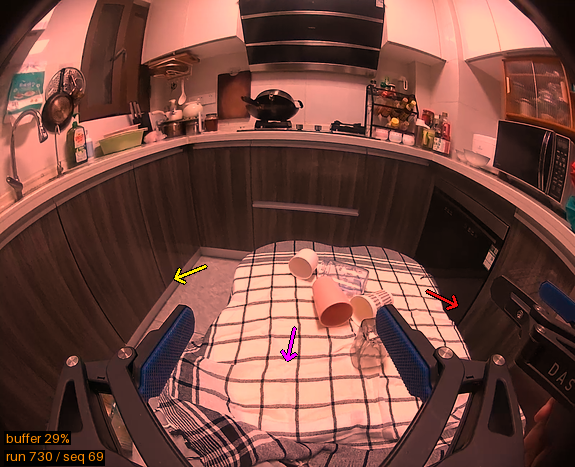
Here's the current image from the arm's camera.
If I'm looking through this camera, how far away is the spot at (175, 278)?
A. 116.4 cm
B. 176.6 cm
A
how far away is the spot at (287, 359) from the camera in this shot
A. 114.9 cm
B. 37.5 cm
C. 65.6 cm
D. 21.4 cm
B
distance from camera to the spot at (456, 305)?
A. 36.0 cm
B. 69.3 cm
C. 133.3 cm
B
